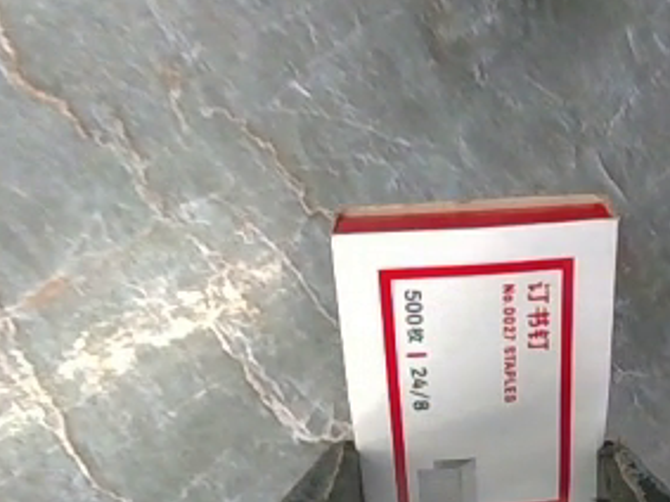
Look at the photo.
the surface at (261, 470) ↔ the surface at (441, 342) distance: 7.9 cm.
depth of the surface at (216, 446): 19.4 cm.
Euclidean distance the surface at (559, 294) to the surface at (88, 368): 10.5 cm.
